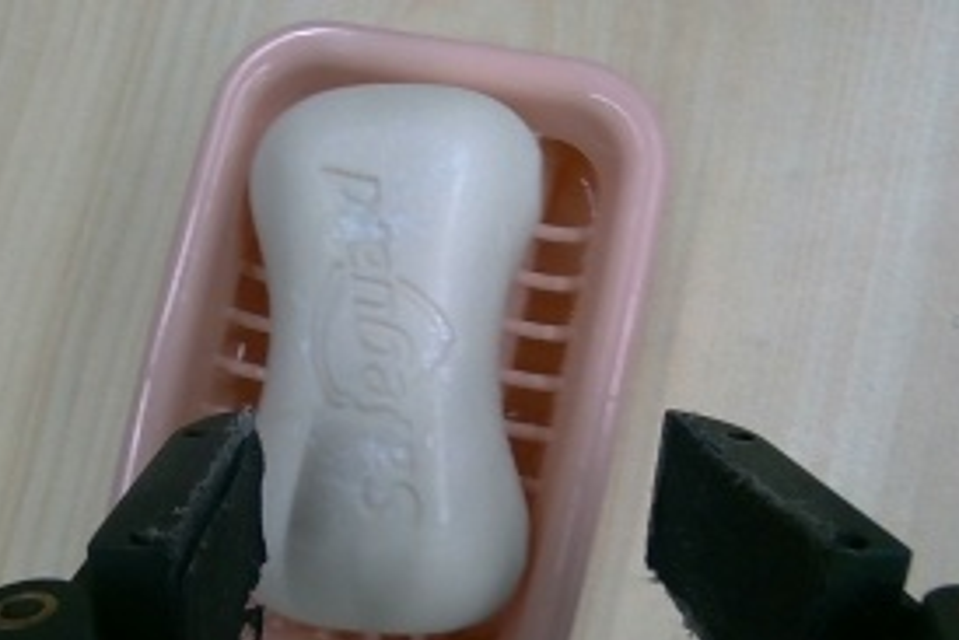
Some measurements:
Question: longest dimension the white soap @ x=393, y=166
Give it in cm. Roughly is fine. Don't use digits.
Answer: Nine centimetres.

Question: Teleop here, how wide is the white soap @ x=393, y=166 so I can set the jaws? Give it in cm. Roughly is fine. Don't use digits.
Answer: Four centimetres.

